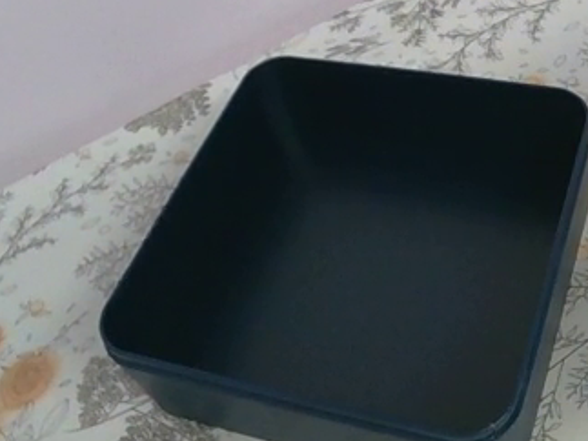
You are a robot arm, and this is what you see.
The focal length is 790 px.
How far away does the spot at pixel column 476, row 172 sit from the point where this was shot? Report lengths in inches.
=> 16.3 inches
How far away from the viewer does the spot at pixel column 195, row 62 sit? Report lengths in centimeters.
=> 53.3 centimeters
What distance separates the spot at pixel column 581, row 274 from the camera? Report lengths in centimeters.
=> 36.6 centimeters
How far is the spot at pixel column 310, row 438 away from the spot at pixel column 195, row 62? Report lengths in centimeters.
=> 28.7 centimeters
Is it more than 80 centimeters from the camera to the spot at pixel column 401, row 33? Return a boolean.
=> false
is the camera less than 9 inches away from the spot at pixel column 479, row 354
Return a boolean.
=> false
